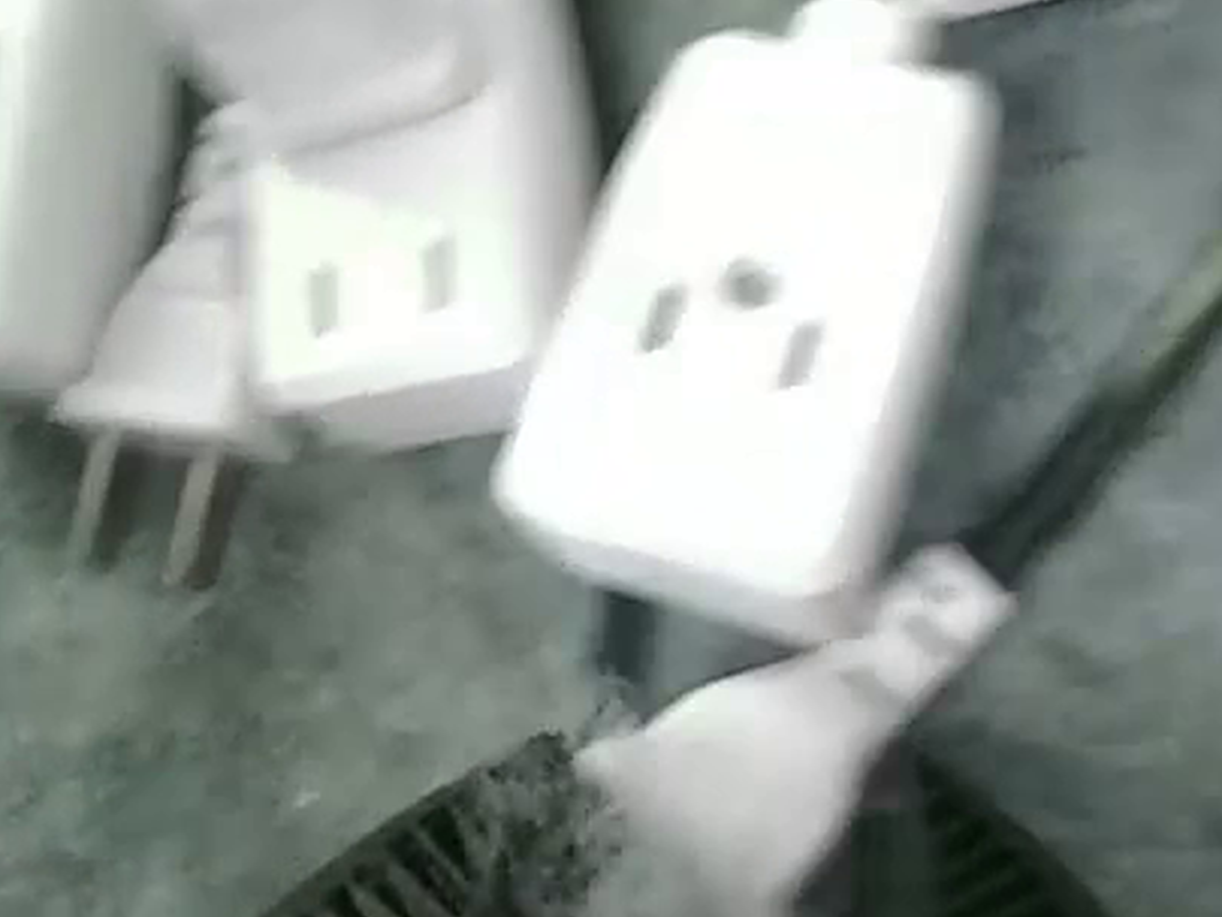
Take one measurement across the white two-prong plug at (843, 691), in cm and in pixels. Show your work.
True span ≈ 3.9 cm
Opposite edges: (671, 855), (978, 565)
Apparent span = √((978 - 671)² + (855 - 565)²) = 422 px
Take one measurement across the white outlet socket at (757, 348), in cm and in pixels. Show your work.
True span ≈ 5.8 cm
Opposite edges: (656, 599), (898, 0)
Apparent span = √((898 - 656)² + (599 - 0)²) = 646 px
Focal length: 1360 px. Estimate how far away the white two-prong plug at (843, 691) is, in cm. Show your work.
Depth = focal length · true span / apparent span = 1360 · 3.9 / 422 = 12.6 cm
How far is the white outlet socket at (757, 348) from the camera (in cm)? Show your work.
Depth = focal length · true span / apparent span = 1360 · 5.8 / 646 = 12.2 cm
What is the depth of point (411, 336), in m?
0.124
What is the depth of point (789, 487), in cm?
11.1
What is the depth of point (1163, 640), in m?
0.123
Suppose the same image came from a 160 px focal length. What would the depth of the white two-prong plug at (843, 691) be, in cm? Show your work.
Depth = focal length · true span / apparent span = 160 · 3.9 / 422 = 1.5 cm
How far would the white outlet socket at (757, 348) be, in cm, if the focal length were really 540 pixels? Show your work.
Depth = focal length · true span / apparent span = 540 · 5.8 / 646 = 4.8 cm
